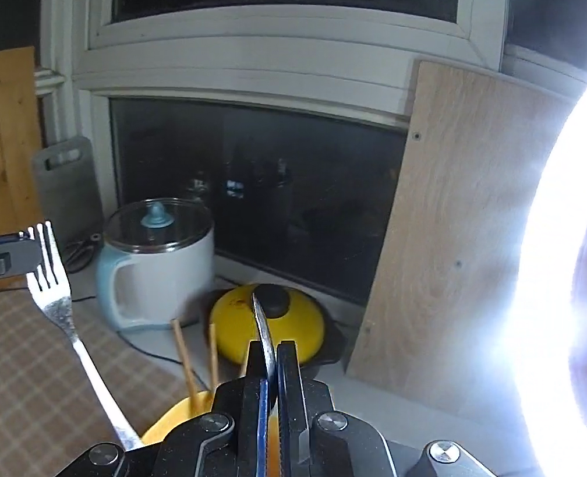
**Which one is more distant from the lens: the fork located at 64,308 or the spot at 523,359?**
the fork located at 64,308

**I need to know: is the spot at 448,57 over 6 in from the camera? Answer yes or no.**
yes

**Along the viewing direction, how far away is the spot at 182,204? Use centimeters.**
roughly 56.1 cm

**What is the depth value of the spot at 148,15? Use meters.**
roughly 0.487 m

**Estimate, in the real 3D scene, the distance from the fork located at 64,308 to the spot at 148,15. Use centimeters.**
roughly 52.9 cm

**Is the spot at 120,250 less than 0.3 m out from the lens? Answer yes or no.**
no

